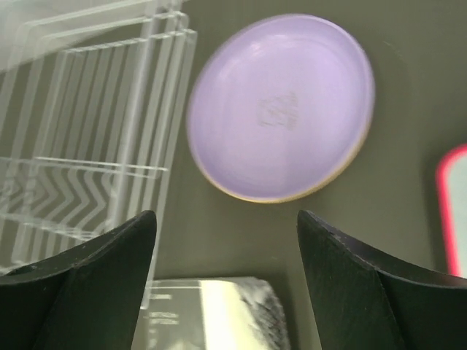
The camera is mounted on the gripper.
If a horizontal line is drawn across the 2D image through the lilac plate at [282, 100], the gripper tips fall below it.
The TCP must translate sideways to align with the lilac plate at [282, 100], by 6.1 cm to the right.
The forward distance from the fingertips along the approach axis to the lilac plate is 19.7 cm.
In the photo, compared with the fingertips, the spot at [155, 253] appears lower.
